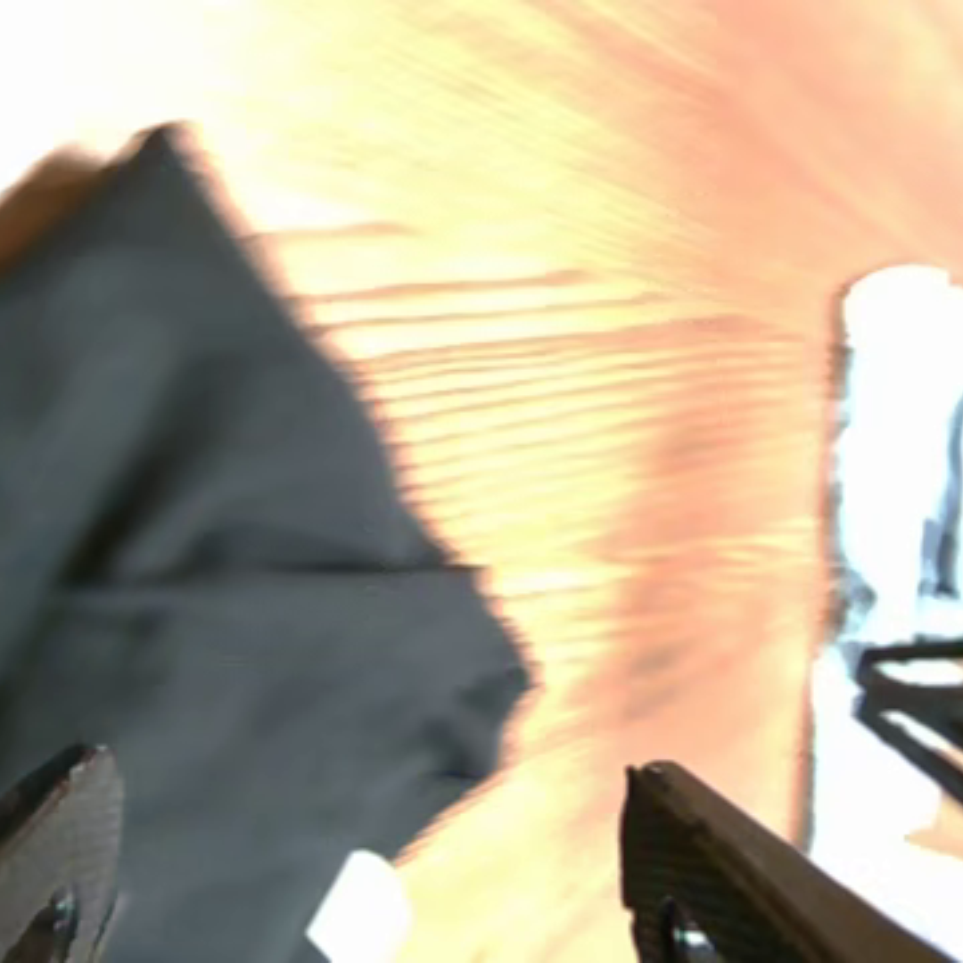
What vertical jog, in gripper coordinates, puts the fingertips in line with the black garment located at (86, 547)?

Down 3cm.

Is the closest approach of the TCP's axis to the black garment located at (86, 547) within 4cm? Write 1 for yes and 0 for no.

0

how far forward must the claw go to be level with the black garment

11cm.

